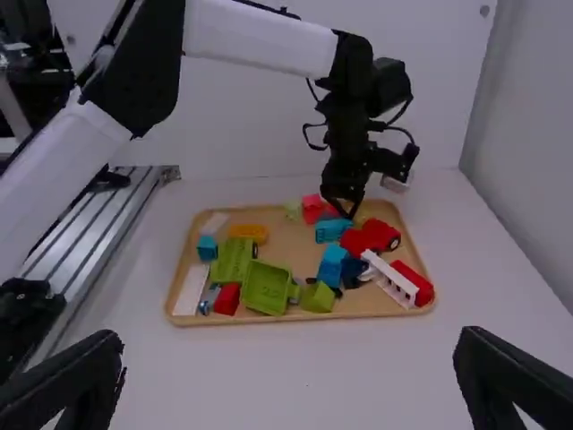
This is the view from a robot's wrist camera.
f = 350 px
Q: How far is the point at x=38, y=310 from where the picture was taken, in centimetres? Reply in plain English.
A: Its depth is about 44.4 cm.
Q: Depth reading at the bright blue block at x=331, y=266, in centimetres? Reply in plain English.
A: Its depth is about 51.3 cm.
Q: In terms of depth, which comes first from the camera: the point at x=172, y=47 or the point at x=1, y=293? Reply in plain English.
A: The point at x=172, y=47 is the nearer one.
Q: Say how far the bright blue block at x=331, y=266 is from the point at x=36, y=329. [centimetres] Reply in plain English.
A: I get 38.9 cm.
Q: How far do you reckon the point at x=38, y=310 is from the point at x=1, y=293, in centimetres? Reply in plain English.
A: The distance is about 5.8 cm.
